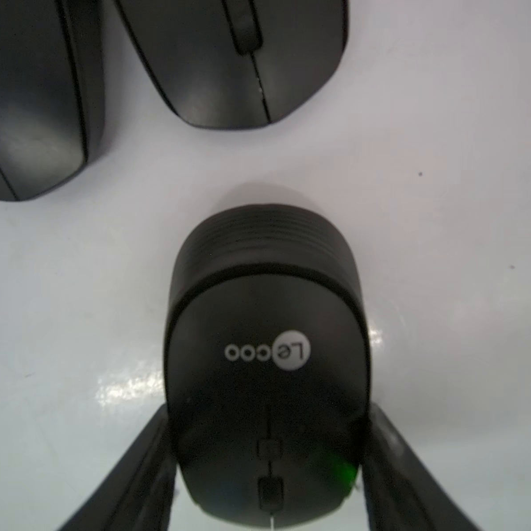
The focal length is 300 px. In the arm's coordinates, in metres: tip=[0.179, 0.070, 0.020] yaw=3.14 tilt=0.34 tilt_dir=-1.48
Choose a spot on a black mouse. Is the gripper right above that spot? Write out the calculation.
Black mouse: pixel (267, 321)
Where the gripper would land: (269, 424)
Gap right in the image ≈ 0.000 m
Gap up in the image ≈ 0.038 m
Image right, in the arm's axes = (cos(yaw), sin(yaw)) = (cos(3.14), sin(3.14)) = (-1.000, 0.002)
Image up, in the arm's axes = (-sin(yaw), cos(yaw)) = (-0.002, -1.000)
Move = gap right * image right + gap up * image up = 0.000 * (-1.000, 0.002) + 0.038 * (-0.002, -1.000) = (0.000, -0.038) m
Target = tip + move = (0.179, 0.070) + (0.000, -0.038) = (0.179, 0.032) m
Length of the move = sqrt(0.000^2 + (-0.038)^2) = 0.038 m
Lined up (within 0.02 m)? 0.038 >= 0.02, so no
